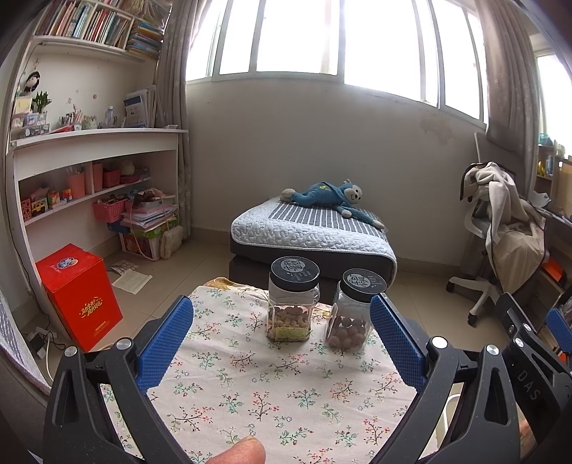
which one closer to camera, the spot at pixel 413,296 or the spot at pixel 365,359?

spot at pixel 365,359

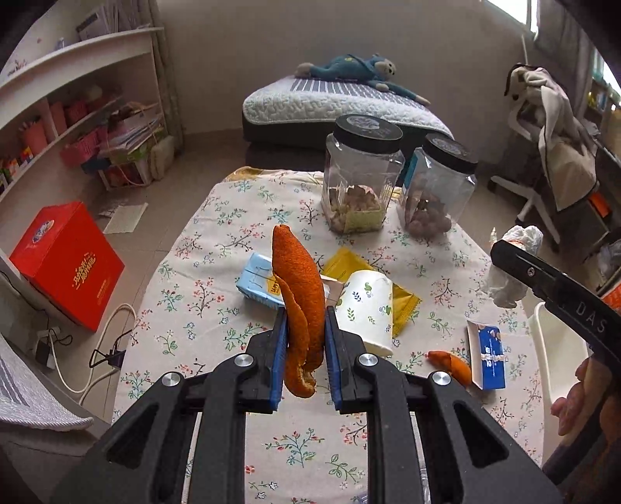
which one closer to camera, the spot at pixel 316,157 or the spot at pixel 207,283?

spot at pixel 207,283

